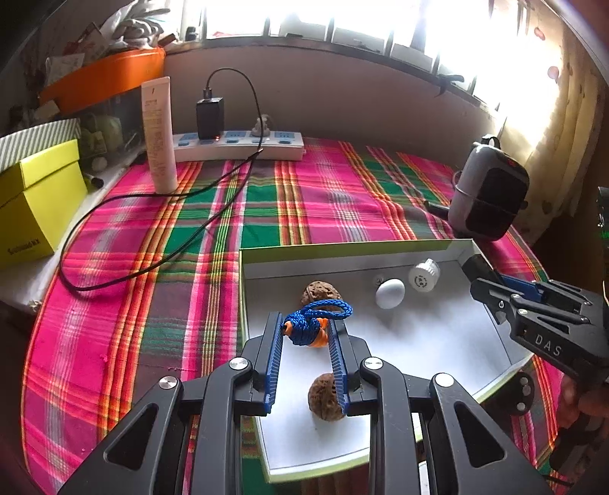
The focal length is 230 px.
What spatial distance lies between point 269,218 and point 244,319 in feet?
0.430

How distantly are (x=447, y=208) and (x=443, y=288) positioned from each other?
0.163 meters

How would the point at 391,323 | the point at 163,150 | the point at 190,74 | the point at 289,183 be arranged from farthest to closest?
the point at 190,74 > the point at 289,183 > the point at 163,150 > the point at 391,323

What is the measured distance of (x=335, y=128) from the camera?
0.482 meters

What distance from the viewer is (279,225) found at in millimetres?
234

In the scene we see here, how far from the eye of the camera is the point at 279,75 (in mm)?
387

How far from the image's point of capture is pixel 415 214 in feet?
0.930

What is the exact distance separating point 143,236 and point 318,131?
440 millimetres

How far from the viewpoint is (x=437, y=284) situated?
0.208 meters

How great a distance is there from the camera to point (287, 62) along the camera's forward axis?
1.206 ft

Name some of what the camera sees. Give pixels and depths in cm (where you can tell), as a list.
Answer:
- white power strip [239,146]: 31.7 cm
- black charger [209,118]: 29.6 cm
- yellow-green box [34,206]
- cream tube [158,133]: 19.8 cm

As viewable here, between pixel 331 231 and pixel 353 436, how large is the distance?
0.186 m

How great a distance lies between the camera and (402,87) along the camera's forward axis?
41.0 cm

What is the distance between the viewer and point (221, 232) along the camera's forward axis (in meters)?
0.217

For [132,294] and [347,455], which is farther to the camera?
[132,294]

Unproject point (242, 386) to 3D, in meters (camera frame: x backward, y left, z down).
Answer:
(-0.069, 0.021, 0.043)

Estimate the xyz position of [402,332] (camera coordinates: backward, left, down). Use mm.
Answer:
(-170, -78, 59)

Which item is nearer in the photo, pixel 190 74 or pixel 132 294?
pixel 132 294
